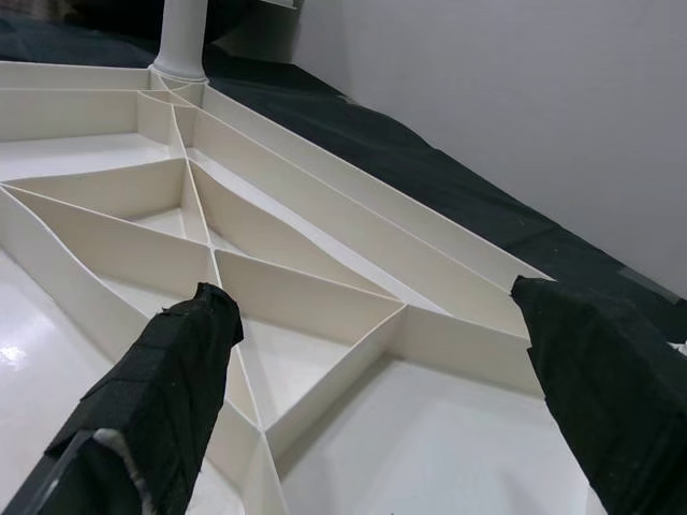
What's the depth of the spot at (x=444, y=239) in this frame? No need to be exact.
31cm.

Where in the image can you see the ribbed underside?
(x=323, y=323)

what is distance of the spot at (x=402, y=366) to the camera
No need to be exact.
23cm.

